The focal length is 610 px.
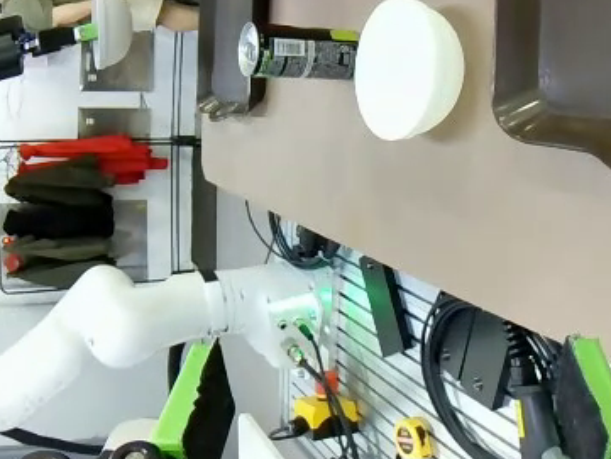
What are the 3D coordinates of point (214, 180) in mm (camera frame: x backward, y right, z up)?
(-1074, -162, 85)

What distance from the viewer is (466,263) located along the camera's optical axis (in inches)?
18.44

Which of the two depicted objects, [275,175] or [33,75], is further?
[33,75]

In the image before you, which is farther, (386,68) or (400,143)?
(400,143)

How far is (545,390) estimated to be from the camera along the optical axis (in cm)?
53.6

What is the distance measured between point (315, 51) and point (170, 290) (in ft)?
1.683

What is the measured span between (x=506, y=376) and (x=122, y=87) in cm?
370.7

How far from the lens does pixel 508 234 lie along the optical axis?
1.383 feet

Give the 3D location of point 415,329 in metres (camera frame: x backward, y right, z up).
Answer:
(-0.792, 0.143, -0.133)

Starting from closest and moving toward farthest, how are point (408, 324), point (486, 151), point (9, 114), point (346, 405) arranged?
point (486, 151)
point (408, 324)
point (346, 405)
point (9, 114)

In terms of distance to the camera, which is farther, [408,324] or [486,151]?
[408,324]

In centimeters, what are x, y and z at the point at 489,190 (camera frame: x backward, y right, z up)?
(-43.8, 13.6, 2.8)

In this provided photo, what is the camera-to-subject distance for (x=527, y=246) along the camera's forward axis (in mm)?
406

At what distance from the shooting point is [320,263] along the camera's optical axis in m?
0.978

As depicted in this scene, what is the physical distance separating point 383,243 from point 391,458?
0.439 m

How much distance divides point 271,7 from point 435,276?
47.9 centimetres

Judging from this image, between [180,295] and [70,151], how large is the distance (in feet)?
10.452

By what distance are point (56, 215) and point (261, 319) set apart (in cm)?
338.6

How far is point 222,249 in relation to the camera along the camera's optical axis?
13.344ft

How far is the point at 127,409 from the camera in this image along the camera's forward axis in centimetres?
432.5

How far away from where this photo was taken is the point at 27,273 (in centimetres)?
395.7

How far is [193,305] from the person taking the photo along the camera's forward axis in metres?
0.951

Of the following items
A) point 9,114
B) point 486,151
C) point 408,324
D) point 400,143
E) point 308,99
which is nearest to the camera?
point 486,151
